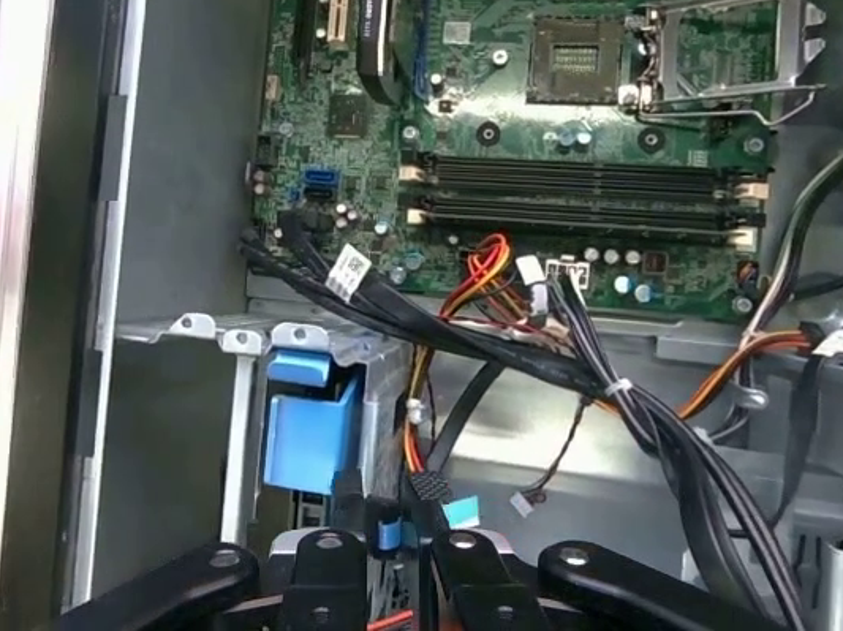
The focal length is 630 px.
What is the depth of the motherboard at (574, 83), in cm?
29.7
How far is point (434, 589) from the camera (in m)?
0.11
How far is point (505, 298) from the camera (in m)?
0.26
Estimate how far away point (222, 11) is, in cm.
28.6
